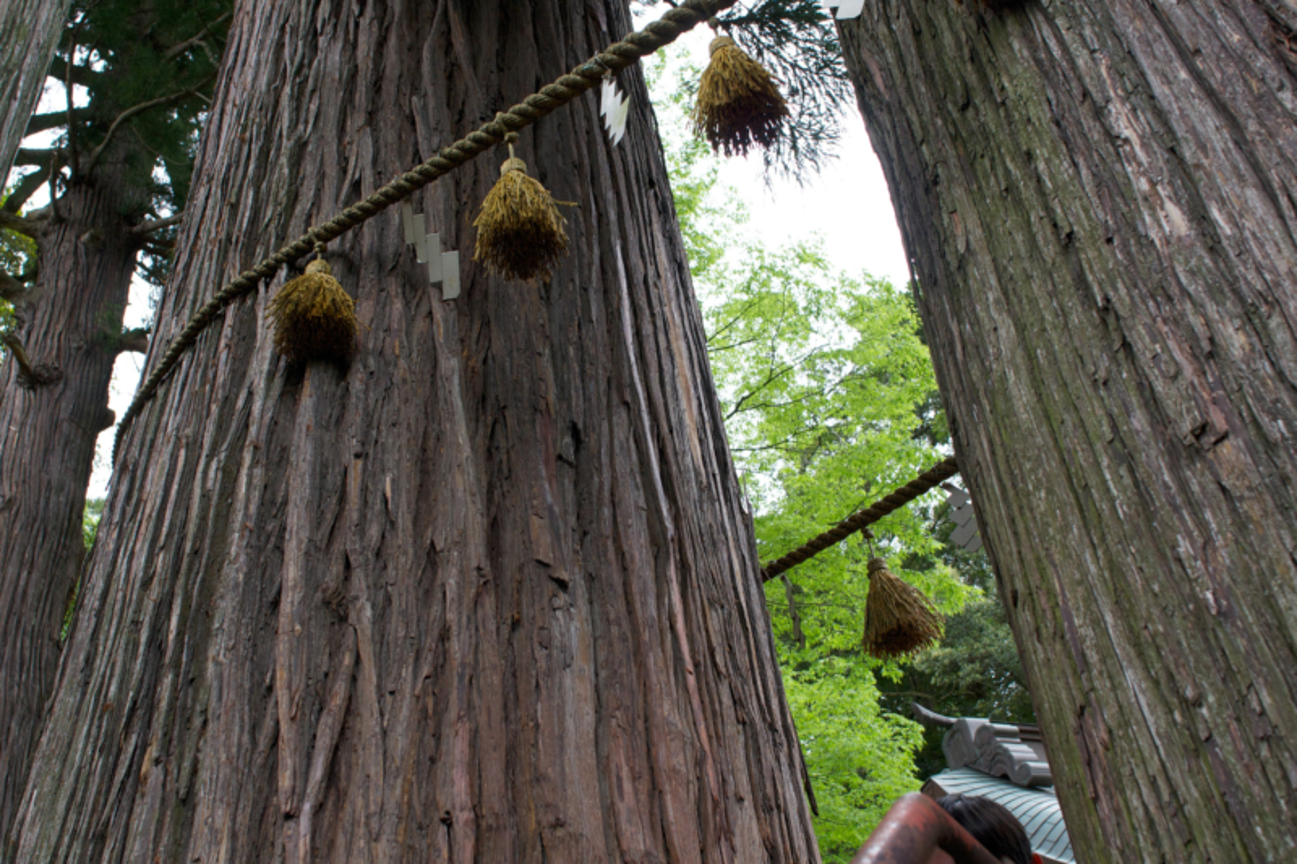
What does the thick twisted rope at pixel [863, 517] measure across?
(a) 4 centimeters (b) 10 centimeters (c) 6 centimeters
Answer: (c)
how big is the hanging straw tassel at pixel [519, 226] lengthwise
(a) 18 centimeters (b) 10 centimeters (c) 34 centimeters
Answer: (c)
Is the hanging straw tassel at pixel [519, 226] more than 10 centimeters wide, edge to edge?
(a) No (b) Yes
Answer: (b)
Of the thick twisted rope at pixel [863, 517] and the white paper streamer at pixel [430, 252], which has the smaller depth?
(a) the thick twisted rope (b) the white paper streamer
Answer: (b)
